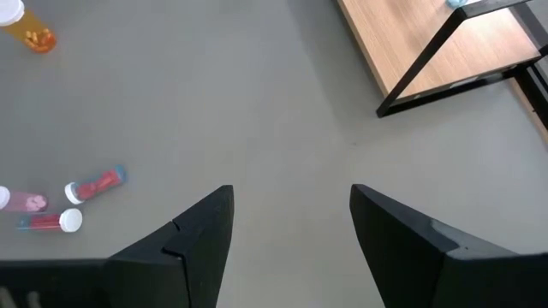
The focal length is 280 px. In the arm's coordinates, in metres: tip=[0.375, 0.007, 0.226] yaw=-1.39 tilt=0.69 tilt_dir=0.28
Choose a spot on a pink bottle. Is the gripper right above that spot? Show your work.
Pink bottle: pixel (18, 201)
Going straight down, the gripper lands at: (296, 232)
Offset right in the picture ≈ -0.311 m
Offset up in the picture ≈ 0.030 m
Picture right, in the arm's axes = (cos(yaw), sin(yaw)) = (cos(-1.39), sin(-1.39)) = (0.180, -0.984)
Picture up, in the arm's axes = (-sin(yaw), cos(yaw)) = (0.984, 0.180)
Move = offset right × picture right + offset up × picture up = -0.311 × (0.180, -0.984) + 0.030 × (0.984, 0.180) = (-0.026, 0.311) m
New position = tip + move = (0.375, 0.007) + (-0.026, 0.311) = (0.349, 0.318) m
Distance to move = √((-0.026)² + 0.311²) = 0.312 m
Lined up (within 0.02 m)? 0.312 ≥ 0.02, so no
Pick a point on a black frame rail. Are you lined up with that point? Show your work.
Black frame rail: pixel (389, 106)
Going straight down, the gripper lands at: (296, 232)
Offset right in the picture ≈ 0.114 m
Offset up in the picture ≈ 0.143 m
Picture right, in the arm's axes = (cos(yaw), sin(yaw)) = (cos(-1.39), sin(-1.39)) = (0.180, -0.984)
Picture up, in the arm's axes = (-sin(yaw), cos(yaw)) = (0.984, 0.180)
Move = offset right × picture right + offset up × picture up = 0.114 × (0.180, -0.984) + 0.143 × (0.984, 0.180) = (0.161, -0.086) m
New position = tip + move = (0.375, 0.007) + (0.161, -0.086) = (0.536, -0.079) m
Distance to move = √(0.161² + (-0.086)²) = 0.183 m
Lined up (within 0.02 m)? 0.183 ≥ 0.02, so no
